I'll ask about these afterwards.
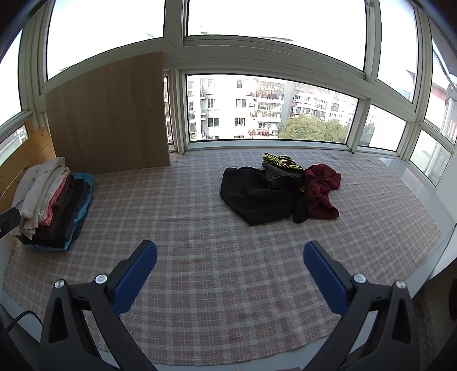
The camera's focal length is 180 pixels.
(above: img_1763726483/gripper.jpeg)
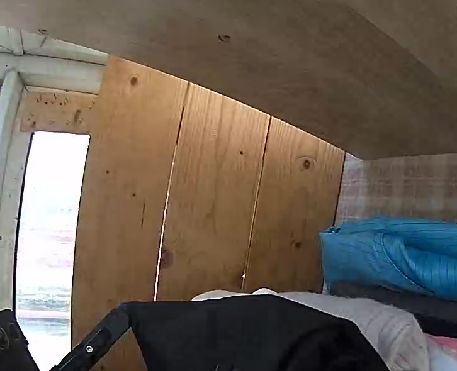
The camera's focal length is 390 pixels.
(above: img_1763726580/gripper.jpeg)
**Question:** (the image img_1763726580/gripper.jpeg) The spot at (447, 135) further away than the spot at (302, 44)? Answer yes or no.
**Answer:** Yes.

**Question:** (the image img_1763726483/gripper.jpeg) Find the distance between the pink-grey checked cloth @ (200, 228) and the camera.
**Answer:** About 41.1 centimetres.

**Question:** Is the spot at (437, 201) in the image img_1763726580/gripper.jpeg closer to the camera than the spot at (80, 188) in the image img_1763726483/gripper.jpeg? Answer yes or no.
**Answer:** Yes.

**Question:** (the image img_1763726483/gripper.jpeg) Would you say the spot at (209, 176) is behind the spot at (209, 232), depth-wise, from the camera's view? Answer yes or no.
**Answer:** Yes.

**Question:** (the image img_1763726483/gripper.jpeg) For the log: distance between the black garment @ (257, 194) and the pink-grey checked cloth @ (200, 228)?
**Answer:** About 17.4 centimetres.

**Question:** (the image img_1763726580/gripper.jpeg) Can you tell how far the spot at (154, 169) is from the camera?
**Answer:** About 37.8 centimetres.

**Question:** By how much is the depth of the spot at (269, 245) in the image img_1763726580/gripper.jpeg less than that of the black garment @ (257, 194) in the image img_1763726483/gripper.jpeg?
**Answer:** 6.4 centimetres.

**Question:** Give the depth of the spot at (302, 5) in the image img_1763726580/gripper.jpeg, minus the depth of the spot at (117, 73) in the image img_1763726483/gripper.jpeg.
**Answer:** -21.5 centimetres.

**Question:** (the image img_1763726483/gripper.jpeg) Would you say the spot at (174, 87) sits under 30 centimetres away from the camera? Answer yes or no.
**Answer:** No.

